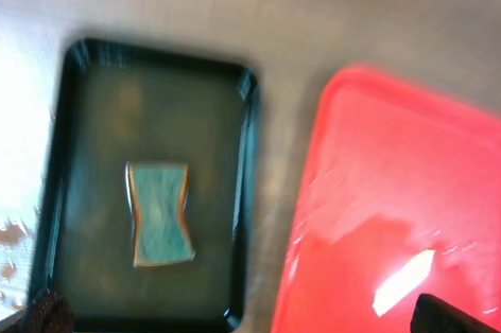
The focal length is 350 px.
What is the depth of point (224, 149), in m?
0.364
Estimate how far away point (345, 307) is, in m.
0.380
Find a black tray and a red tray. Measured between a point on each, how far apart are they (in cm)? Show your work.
Black tray: pixel (157, 106), depth ≈ 35.1 cm
Red tray: pixel (416, 189), depth ≈ 41.3 cm
Gap in the image plane ≈ 30.7 cm
Depth gap = 41.3 − 35.1 = 6.2 cm
Distance = √(gap in the image plane² + depth gap²) = √(30.7² + 6.2²) = 31.3 cm
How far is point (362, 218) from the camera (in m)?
0.394
